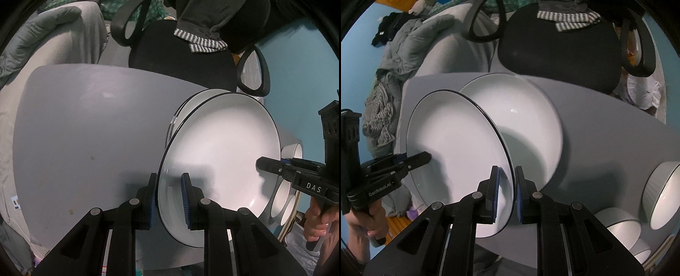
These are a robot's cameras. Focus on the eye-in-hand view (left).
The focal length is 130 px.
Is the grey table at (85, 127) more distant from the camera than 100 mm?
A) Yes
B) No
A
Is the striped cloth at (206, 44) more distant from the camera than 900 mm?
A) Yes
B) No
B
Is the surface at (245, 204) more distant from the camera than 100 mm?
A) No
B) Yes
B
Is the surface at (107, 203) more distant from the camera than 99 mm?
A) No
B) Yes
B
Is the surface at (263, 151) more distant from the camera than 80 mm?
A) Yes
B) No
A
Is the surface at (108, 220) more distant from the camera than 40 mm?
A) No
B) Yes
B
